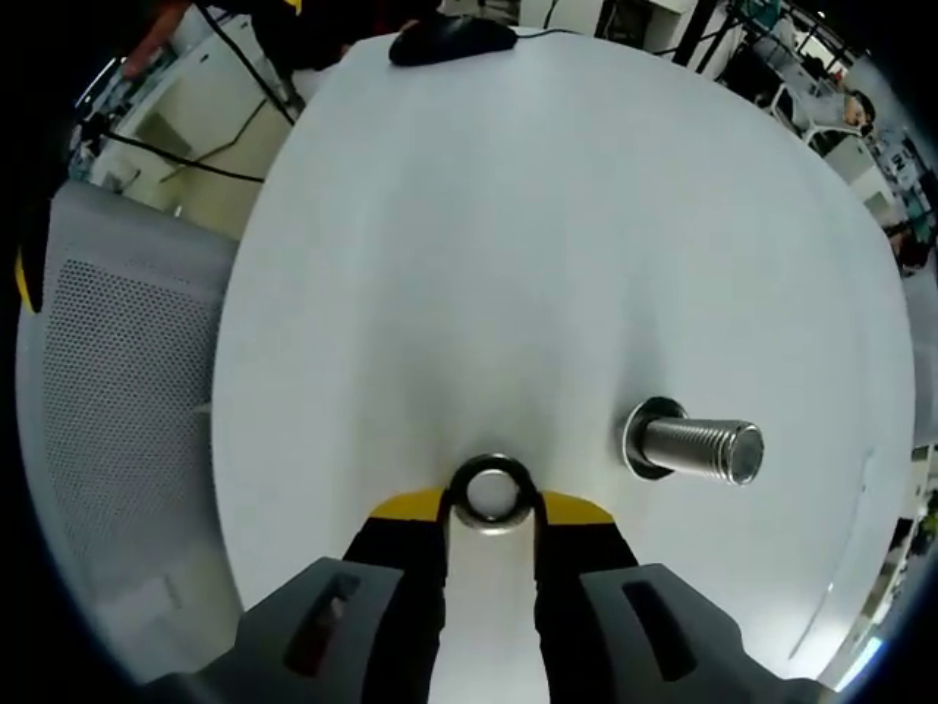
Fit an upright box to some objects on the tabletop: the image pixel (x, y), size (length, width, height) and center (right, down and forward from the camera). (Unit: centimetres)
1. silver metal bolt: [658, 439], [3.3, 2.4, 6.5], [7.3, 3.1, 8.8] cm

